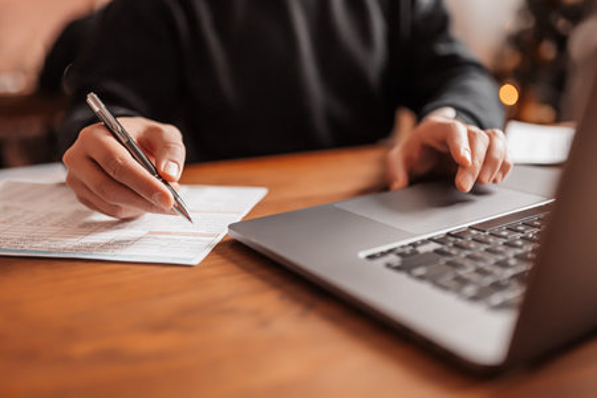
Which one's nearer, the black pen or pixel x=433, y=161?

The black pen

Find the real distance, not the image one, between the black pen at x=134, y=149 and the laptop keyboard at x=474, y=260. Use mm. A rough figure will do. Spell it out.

Three hundred twenty-six millimetres

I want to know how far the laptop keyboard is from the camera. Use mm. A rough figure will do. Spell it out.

Four hundred seventy-eight millimetres

